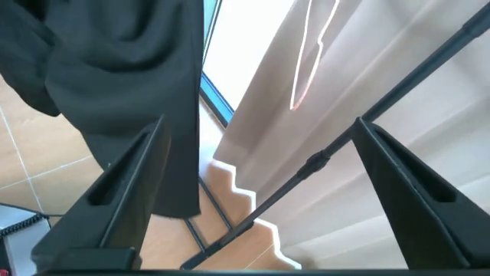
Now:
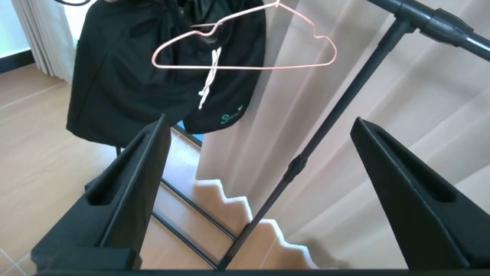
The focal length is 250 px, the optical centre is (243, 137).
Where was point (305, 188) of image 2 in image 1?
[319, 201]
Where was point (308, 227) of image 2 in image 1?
[309, 244]
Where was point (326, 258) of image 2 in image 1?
out of view
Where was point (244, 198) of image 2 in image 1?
[253, 193]
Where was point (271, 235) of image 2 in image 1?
[268, 240]
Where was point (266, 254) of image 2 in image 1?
[256, 257]
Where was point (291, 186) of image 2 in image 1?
[304, 191]
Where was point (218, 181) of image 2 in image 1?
[233, 168]
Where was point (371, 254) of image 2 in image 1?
out of view
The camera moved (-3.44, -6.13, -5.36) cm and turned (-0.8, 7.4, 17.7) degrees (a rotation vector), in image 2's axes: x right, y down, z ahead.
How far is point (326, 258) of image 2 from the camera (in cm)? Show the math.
In image 1: out of view, so can't triangulate
Estimated depth ~ 118.0 cm
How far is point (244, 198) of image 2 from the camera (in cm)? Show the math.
In image 1: (253, 193)
Lens distortion: small
Without the rotation = (253, 193) rotated by (0.8, -7.4, -17.7) degrees = (237, 189)
Shift in y = 189 - 198 = -9 px, too small to triangulate
Estimated depth ~ 141.0 cm
